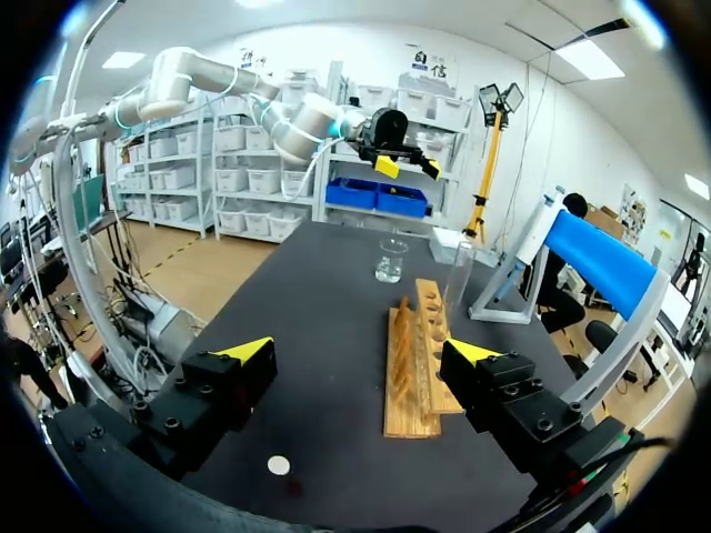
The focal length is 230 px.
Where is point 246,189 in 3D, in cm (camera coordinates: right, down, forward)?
(-115.5, -70.8, 210.4)

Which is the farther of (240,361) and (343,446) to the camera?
(343,446)

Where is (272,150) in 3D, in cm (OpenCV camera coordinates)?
(-77.5, -96.4, 182.0)

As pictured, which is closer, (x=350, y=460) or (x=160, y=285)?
(x=350, y=460)

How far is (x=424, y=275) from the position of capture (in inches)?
22.63

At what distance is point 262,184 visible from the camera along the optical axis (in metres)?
1.955

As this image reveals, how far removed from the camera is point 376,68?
5.870 feet

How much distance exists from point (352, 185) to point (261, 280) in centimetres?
187.9

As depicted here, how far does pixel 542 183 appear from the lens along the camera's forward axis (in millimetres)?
2032

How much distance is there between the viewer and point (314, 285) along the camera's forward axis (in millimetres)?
480

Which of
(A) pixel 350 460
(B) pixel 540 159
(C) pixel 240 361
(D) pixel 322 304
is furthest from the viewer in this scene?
(B) pixel 540 159

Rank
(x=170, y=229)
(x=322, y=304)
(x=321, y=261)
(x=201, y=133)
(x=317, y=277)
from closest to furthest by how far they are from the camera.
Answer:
(x=322, y=304), (x=317, y=277), (x=321, y=261), (x=201, y=133), (x=170, y=229)

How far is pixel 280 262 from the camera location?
1.788 ft

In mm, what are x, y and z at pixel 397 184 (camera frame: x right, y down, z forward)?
(386, -777, 2347)

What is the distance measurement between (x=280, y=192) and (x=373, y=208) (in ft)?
2.998

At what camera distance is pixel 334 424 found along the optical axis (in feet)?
0.738

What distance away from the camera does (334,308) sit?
427 millimetres

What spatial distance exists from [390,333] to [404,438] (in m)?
0.179

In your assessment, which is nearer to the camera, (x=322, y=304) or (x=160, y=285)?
(x=322, y=304)

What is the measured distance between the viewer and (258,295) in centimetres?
42.1

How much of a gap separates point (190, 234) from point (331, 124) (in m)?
2.632

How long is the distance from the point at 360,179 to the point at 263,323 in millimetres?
2217

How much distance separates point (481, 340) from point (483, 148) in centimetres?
230.8
